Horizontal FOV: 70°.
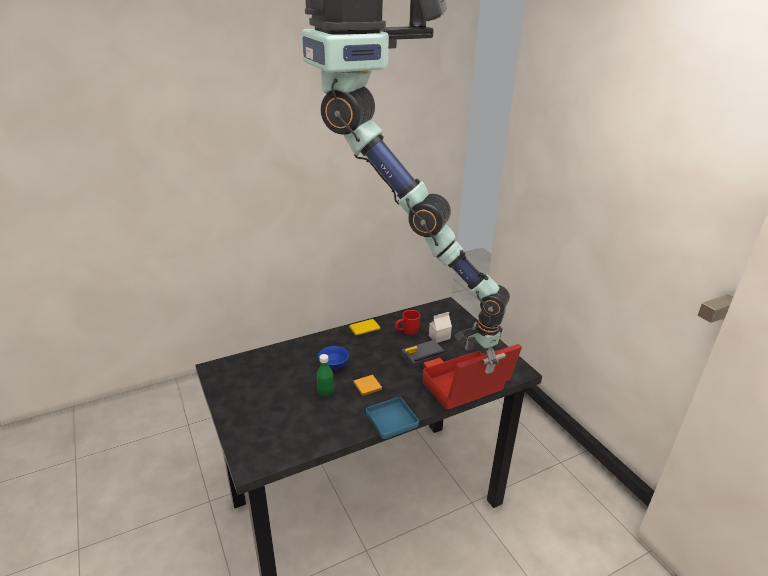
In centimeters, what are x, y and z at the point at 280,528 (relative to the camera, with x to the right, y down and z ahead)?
(-42.0, 97.6, 221.7)

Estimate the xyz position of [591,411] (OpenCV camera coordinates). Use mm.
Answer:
(965, 575, 2541)

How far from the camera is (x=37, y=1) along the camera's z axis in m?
1.99

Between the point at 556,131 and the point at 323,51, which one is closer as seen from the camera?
the point at 323,51

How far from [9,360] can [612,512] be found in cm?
279.1

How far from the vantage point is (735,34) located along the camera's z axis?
1.63m

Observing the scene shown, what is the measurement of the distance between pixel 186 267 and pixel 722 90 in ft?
7.69

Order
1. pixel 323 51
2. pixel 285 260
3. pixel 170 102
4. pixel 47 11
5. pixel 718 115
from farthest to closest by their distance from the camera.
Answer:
pixel 285 260 → pixel 170 102 → pixel 47 11 → pixel 718 115 → pixel 323 51

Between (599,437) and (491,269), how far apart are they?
1011mm

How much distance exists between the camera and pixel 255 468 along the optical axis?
5.167ft

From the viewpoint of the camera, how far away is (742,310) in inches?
63.97

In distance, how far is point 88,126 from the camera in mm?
2252

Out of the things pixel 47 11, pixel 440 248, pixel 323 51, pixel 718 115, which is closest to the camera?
pixel 323 51

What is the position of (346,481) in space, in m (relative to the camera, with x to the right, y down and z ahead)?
(-0.166, 0.859, 2.424)

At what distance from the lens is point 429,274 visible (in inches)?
137.92

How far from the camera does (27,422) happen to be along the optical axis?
106.08 inches

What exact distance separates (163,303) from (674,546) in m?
2.49

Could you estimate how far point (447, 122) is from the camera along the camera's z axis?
119.47 inches

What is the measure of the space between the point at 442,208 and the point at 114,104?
1.60 m

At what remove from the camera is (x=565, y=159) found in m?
2.34

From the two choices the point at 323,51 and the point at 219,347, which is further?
the point at 219,347

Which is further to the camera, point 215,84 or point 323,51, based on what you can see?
point 215,84

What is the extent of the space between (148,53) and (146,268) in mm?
974
